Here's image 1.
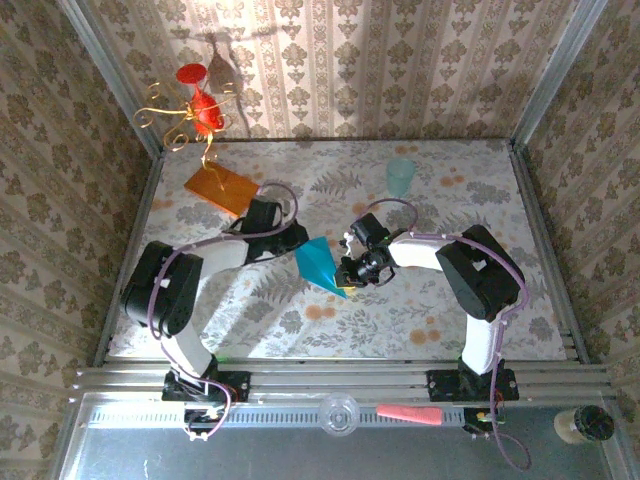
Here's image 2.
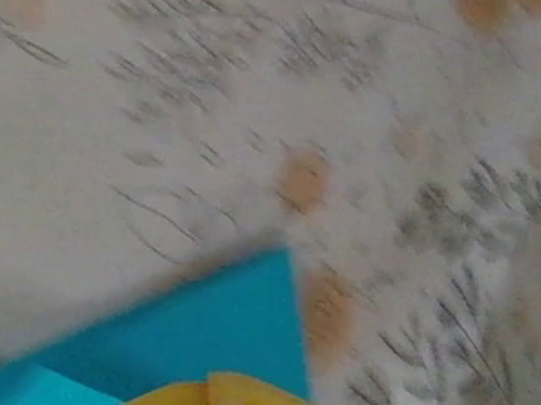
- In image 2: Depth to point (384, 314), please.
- 22.2 centimetres.
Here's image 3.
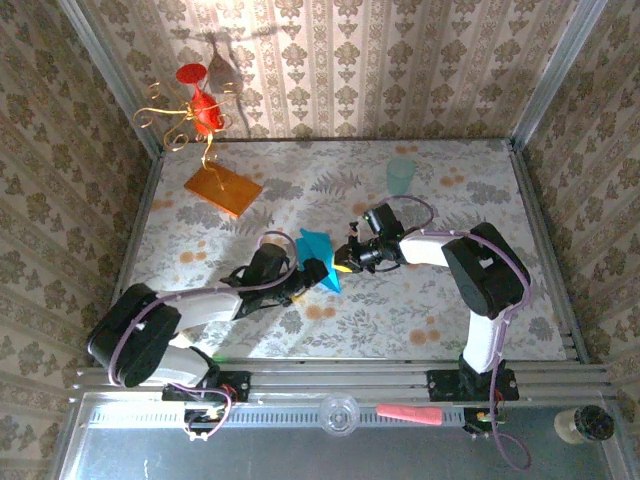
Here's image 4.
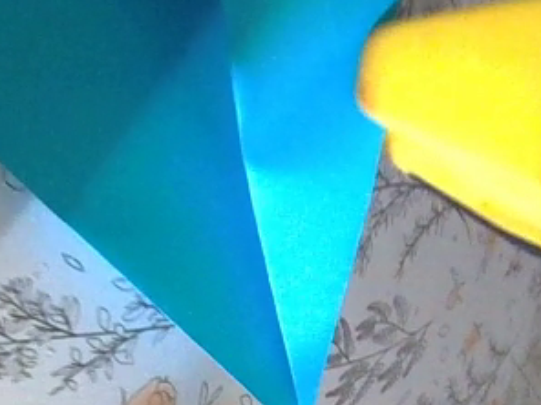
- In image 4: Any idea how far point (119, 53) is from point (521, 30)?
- 6.3 centimetres.
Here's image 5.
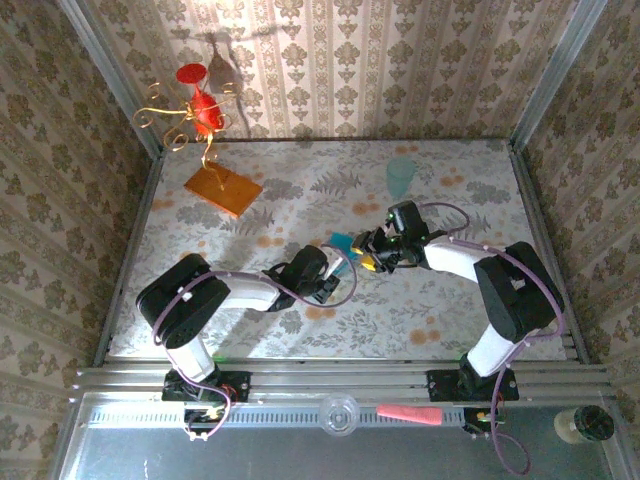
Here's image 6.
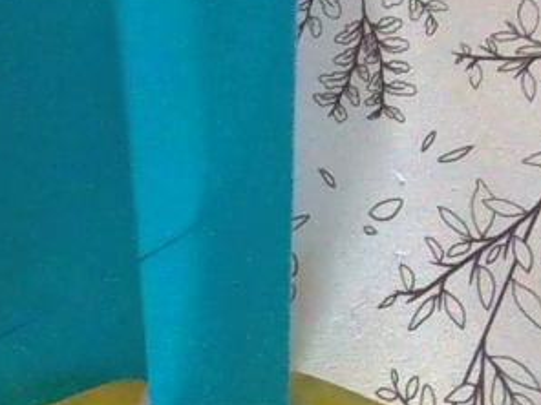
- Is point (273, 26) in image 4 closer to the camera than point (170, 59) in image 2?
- Yes.
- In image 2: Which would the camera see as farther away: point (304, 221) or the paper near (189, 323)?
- Point (304, 221).
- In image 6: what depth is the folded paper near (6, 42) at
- 10.5 centimetres.
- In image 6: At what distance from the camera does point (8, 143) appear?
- 10.3 centimetres.
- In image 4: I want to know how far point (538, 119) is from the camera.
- 11.2 centimetres.
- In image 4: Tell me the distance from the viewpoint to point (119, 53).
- 11.1 centimetres.
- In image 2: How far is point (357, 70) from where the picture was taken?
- 20.7 centimetres.
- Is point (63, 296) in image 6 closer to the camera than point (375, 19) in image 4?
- Yes.
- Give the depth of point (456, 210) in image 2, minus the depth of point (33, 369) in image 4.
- 12.5 centimetres.
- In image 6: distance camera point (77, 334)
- 9.9 centimetres.
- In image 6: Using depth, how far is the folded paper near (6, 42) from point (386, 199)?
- 6.3 centimetres.
